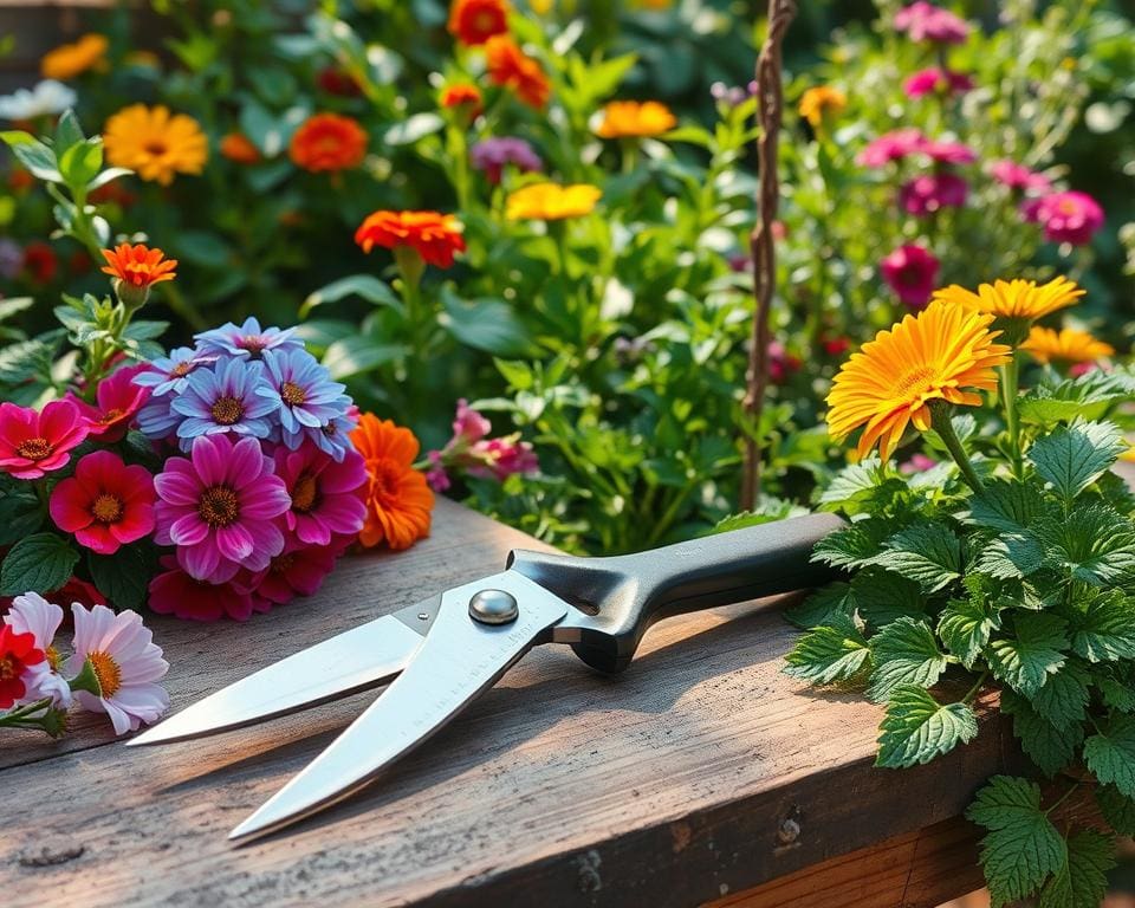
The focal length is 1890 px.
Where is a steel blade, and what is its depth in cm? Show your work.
Location: (416, 699)
Edges: (234, 838), (542, 588)
Span in pixels = sqrt((542 - 234)^2 + (838 - 588)^2) = 397 px
Physical span: about 10.0 cm
Depth = focal length * physical span / span in pixels = 1890 * 10.0 / 397 = 47.6 cm
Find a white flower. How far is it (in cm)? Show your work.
Location: (120, 666)
Edges: (93, 607), (147, 722)
Span in pixels = sqrt((147 - 93)^2 + (722 - 607)^2) = 127 px
Physical span: about 3.3 cm
Depth = focal length * physical span / span in pixels = 1890 * 3.3 / 127 = 49.1 cm
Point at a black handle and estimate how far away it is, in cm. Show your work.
Location: (676, 581)
Edges: (513, 569), (842, 524)
Span in pixels = sqrt((842 - 513)^2 + (569 - 524)^2) = 332 px
Physical span: about 9.3 cm
Depth = focal length * physical span / span in pixels = 1890 * 9.3 / 332 = 52.9 cm
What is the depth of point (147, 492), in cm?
54.6
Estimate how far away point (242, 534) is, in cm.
54.2
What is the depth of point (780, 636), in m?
0.55
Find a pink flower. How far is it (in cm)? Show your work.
Location: (221, 507)
Edges: (220, 582), (221, 435)
Span in pixels = sqrt((221 - 220)^2 + (582 - 435)^2) = 147 px
Physical span: about 4.2 cm
Depth = focal length * physical span / span in pixels = 1890 * 4.2 / 147 = 54.0 cm
